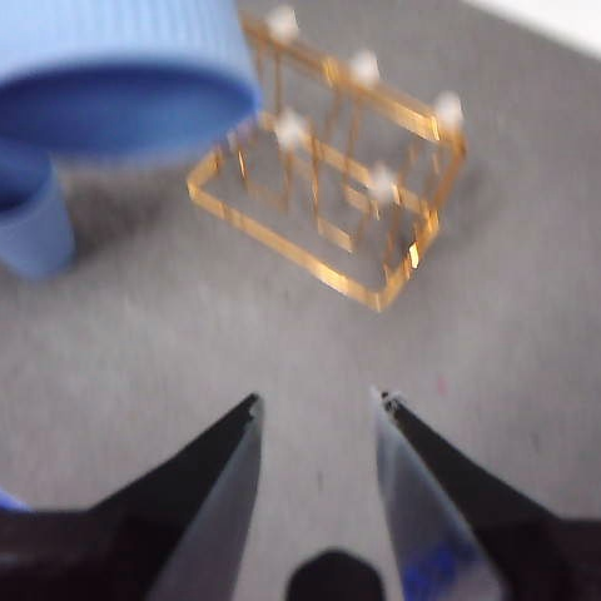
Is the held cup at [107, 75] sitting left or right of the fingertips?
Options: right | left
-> left
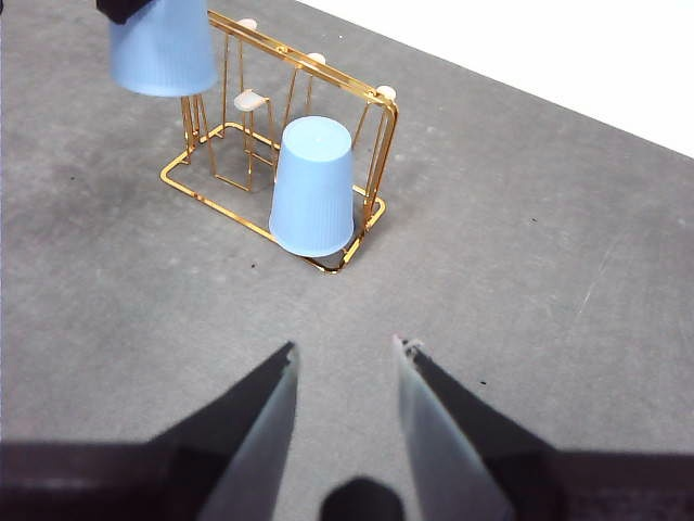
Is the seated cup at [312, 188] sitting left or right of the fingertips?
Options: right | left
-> left
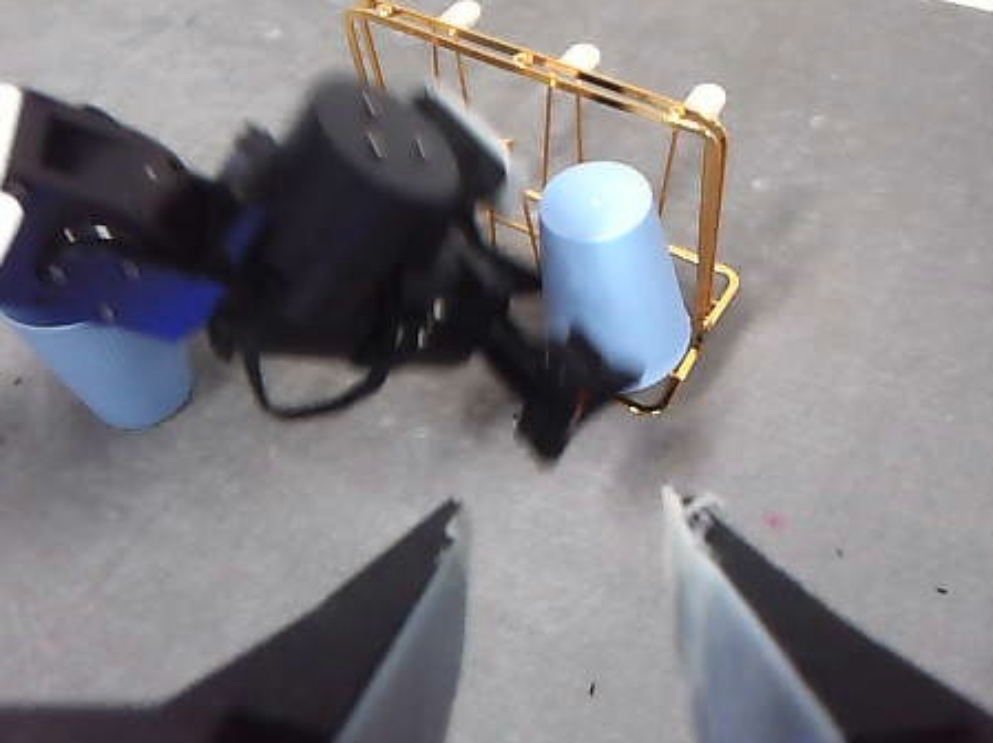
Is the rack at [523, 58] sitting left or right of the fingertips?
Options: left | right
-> left
